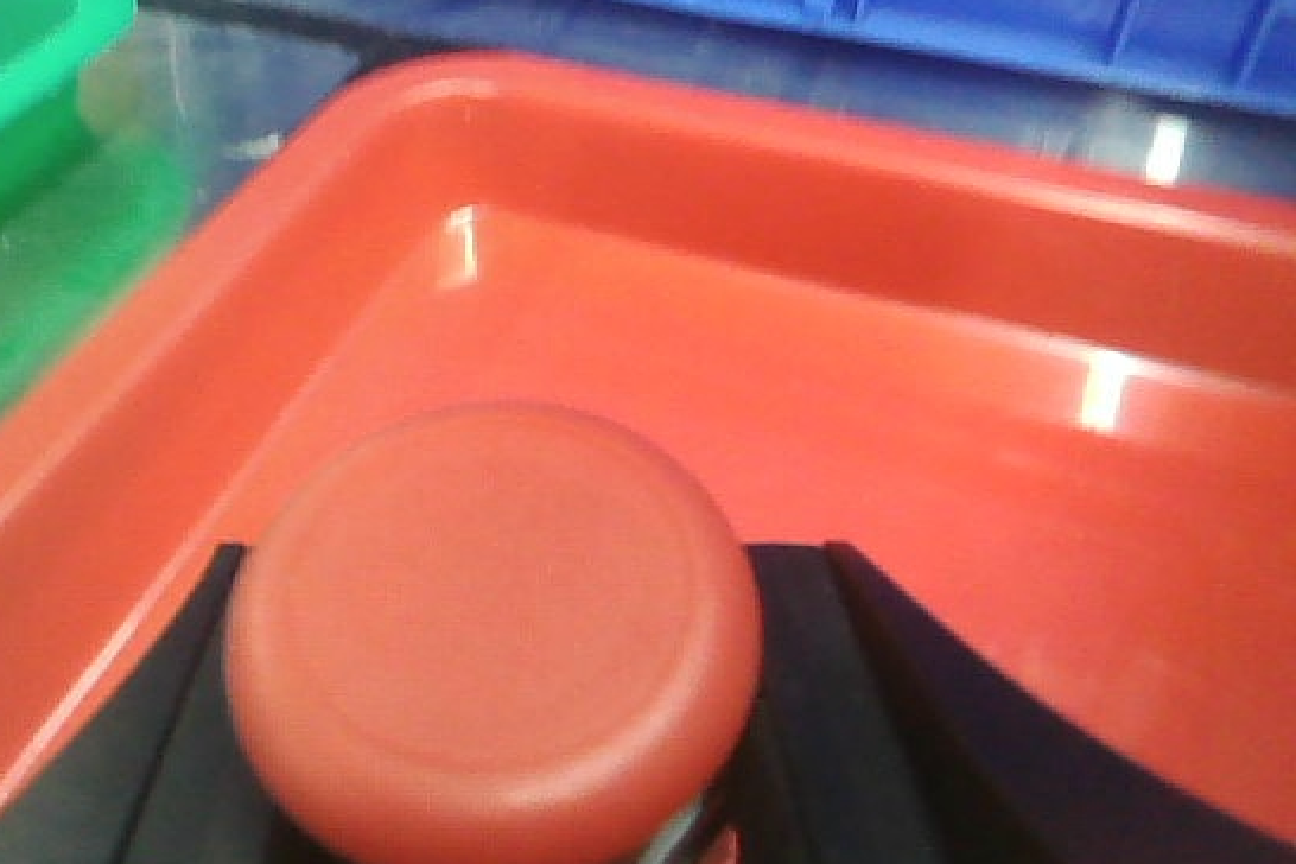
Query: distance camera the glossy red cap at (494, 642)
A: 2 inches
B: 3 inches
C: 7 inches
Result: B
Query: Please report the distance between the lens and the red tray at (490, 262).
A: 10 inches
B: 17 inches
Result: A
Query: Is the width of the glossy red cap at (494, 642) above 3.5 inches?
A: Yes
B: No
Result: B
